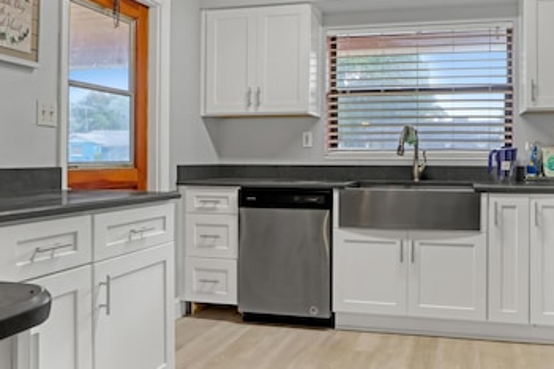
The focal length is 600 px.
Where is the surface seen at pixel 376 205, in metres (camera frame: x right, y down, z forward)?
(0.60, 0.12, 3.62)

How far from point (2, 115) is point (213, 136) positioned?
2205mm

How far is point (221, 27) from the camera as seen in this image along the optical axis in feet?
14.0

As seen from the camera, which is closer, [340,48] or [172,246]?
[172,246]

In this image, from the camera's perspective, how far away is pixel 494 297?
350cm

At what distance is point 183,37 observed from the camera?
13.3 ft

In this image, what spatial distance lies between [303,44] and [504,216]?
1.74 meters

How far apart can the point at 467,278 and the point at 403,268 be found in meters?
0.37

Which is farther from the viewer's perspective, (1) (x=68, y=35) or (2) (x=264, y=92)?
(2) (x=264, y=92)

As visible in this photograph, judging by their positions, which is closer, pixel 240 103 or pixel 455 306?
pixel 455 306

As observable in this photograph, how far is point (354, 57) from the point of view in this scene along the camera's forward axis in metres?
4.46

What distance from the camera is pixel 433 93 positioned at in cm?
429

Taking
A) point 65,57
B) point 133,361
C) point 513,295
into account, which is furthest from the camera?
point 513,295

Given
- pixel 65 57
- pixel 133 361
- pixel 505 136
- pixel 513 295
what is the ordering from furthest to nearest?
1. pixel 505 136
2. pixel 513 295
3. pixel 65 57
4. pixel 133 361

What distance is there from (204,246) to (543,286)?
2077 millimetres

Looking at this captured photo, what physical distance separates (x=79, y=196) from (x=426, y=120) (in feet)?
8.86

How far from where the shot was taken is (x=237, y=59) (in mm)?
4243

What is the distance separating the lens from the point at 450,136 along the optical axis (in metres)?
4.25

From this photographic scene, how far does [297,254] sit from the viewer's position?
12.4 ft

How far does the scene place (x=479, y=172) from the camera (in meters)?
4.10

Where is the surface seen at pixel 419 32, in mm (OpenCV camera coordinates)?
(1044, -1118, 4287)

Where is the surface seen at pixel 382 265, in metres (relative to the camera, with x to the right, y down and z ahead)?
(0.64, 0.49, 3.66)

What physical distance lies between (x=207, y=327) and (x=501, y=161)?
85.2 inches
